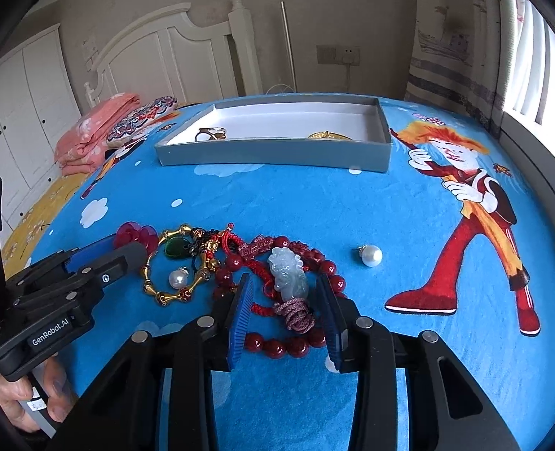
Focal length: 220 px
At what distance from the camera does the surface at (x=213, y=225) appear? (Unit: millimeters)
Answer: 185
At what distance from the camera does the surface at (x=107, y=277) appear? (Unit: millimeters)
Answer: 106
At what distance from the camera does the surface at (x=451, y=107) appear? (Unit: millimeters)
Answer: 410
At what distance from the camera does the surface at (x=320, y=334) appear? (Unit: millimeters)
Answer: 108
